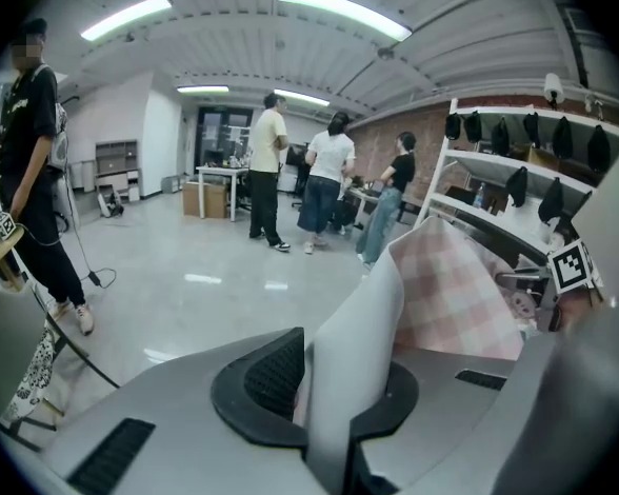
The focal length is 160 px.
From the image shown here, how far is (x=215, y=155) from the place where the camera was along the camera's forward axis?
1972 mm

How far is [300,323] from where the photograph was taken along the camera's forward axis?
0.982m

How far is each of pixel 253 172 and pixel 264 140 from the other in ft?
1.066

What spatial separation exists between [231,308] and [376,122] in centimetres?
430.6

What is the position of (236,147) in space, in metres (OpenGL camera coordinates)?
(-1.546, 2.126, -2.908)

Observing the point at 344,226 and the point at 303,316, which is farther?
the point at 344,226

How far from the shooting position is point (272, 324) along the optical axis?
3.047 feet

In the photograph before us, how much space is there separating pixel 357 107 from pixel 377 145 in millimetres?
1221

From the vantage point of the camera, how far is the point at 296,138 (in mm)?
4153

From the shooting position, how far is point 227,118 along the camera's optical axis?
12.224ft

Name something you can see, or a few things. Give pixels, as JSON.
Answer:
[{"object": "cloth", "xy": [361, 350]}]

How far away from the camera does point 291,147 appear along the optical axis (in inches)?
168.23

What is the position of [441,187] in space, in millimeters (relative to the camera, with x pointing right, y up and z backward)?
(1688, 770, -1639)

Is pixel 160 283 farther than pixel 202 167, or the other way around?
pixel 202 167

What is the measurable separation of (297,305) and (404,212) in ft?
5.269

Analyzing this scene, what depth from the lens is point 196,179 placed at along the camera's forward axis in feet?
13.380

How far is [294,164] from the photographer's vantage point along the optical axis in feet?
14.890

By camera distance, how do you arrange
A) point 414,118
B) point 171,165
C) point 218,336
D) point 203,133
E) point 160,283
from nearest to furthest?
1. point 218,336
2. point 160,283
3. point 414,118
4. point 171,165
5. point 203,133
